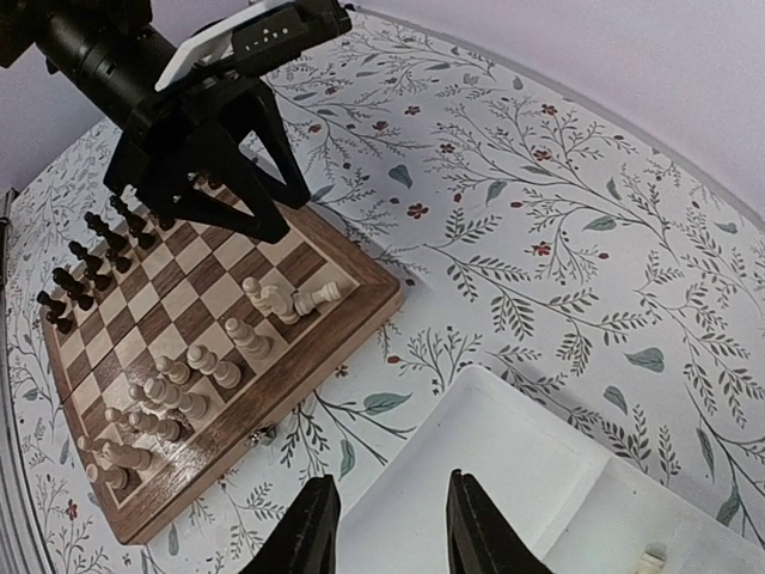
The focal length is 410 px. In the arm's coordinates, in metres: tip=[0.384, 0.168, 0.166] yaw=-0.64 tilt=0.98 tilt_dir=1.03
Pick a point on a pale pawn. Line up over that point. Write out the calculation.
Pale pawn: pixel (248, 341)
Spot straight below the gripper: (428, 496)
Error right in the picture ≈ -0.106 m
Error up in the picture ≈ 0.093 m
Picture right, in the arm's axes = (cos(yaw), sin(yaw)) = (cos(-0.64), sin(-0.64)) = (0.802, -0.597)
Picture up, in the arm's axes = (-sin(yaw), cos(yaw)) = (0.597, 0.802)
Move = error right · picture right + error up · picture up = -0.106 · (0.802, -0.597) + 0.093 · (0.597, 0.802) = (-0.029, 0.138) m
New position = tip + move = (0.384, 0.168) + (-0.029, 0.138) = (0.355, 0.306) m
Length of the move = √((-0.029)² + 0.138²) = 0.141 m
Lined up to begin with (within 0.02 m)? 0.141 ≥ 0.02, so no
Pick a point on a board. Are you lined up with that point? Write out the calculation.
Board: pixel (171, 304)
Spot straight below the gripper: (428, 496)
Error right in the picture ≈ -0.198 m
Error up in the picture ≈ 0.140 m
Picture right, in the arm's axes = (cos(yaw), sin(yaw)) = (cos(-0.64), sin(-0.64)) = (0.802, -0.597)
Picture up, in the arm's axes = (-sin(yaw), cos(yaw)) = (0.597, 0.802)
Move = error right · picture right + error up · picture up = -0.198 · (0.802, -0.597) + 0.140 · (0.597, 0.802) = (-0.075, 0.230) m
New position = tip + move = (0.384, 0.168) + (-0.075, 0.230) = (0.309, 0.398) m
Length of the move = √((-0.075)² + 0.230²) = 0.242 m
Lined up (within 0.02 m)? 0.242 ≥ 0.02, so no
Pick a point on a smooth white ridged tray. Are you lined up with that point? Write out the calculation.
Smooth white ridged tray: pixel (586, 511)
Spot straight below the gripper: (428, 496)
Error right in the picture ≈ 0.098 m
Error up in the picture ≈ -0.022 m
Picture right, in the arm's axes = (cos(yaw), sin(yaw)) = (cos(-0.64), sin(-0.64)) = (0.802, -0.597)
Picture up, in the arm's axes = (-sin(yaw), cos(yaw)) = (0.597, 0.802)
Move = error right · picture right + error up · picture up = 0.098 · (0.802, -0.597) + (-0.022) · (0.597, 0.802) = (0.065, -0.076) m
New position = tip + move = (0.384, 0.168) + (0.065, -0.076) = (0.449, 0.092) m
Length of the move = √(0.065² + (-0.076)²) = 0.100 m
Lined up (within 0.02 m)? 0.100 ≥ 0.02, so no
